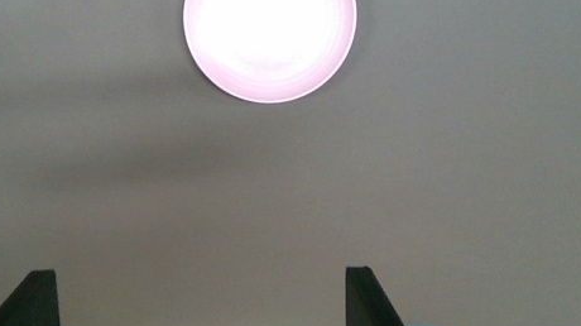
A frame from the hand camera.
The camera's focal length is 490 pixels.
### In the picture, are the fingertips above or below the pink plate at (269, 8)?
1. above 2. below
2

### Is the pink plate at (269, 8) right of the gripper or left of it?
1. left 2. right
2

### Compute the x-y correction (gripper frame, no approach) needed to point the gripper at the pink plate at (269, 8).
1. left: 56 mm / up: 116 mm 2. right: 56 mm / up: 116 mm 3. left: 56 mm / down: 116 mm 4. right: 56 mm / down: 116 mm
2

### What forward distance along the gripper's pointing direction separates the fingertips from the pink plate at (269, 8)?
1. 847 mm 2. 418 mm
2

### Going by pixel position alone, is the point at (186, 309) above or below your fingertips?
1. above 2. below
2

